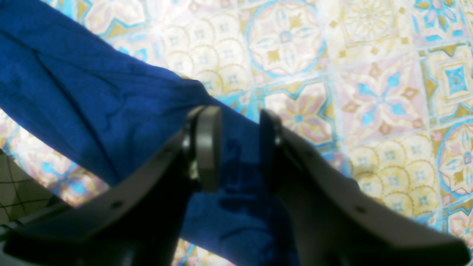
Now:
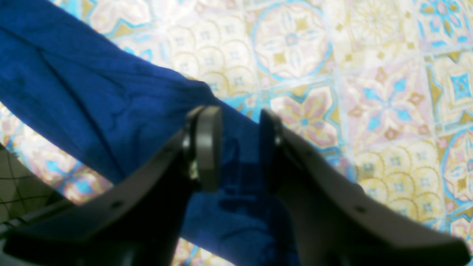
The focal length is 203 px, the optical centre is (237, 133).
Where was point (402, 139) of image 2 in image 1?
[396, 133]
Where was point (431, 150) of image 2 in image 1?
[426, 144]
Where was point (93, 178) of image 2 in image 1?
[88, 179]
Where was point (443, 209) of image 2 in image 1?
[440, 202]
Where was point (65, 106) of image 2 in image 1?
[61, 107]
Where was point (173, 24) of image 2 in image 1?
[167, 24]
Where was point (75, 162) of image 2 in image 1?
[70, 163]
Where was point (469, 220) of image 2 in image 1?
[468, 213]
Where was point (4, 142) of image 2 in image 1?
[1, 145]
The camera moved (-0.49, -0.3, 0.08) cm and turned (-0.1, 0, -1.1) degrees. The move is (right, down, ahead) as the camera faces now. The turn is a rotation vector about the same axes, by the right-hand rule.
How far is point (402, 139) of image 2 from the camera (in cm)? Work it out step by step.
In image 1: (396, 133)
Lens distortion: small
Without the rotation = (396, 133) rotated by (0.1, 0, 1.1) degrees = (396, 136)
Parallax in x = 396 - 402 = -6 px, too small to triangulate
Depth by eye: about 22.0 cm
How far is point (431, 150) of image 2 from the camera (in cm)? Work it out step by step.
In image 1: (426, 144)
Lens distortion: small
Without the rotation = (426, 144) rotated by (0.1, 0, 1.1) degrees = (426, 147)
Parallax in x = 426 - 431 = -5 px, too small to triangulate
Depth by eye: about 22.0 cm
